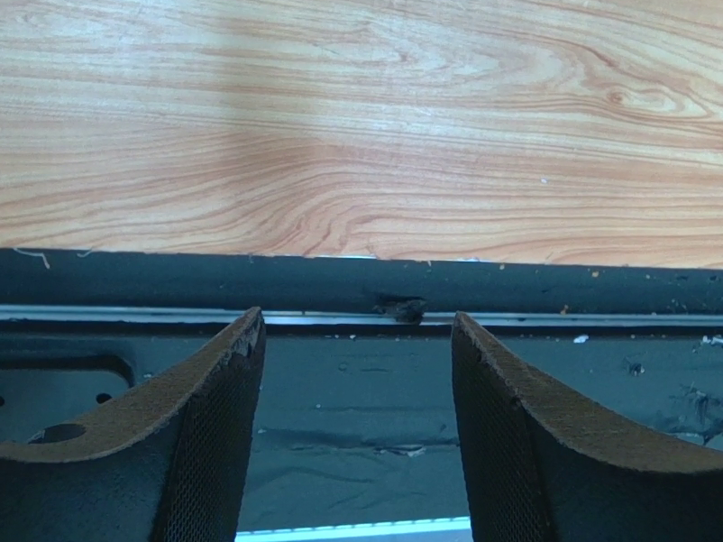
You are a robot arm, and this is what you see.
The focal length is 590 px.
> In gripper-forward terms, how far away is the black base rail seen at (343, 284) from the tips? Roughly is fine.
~7 centimetres
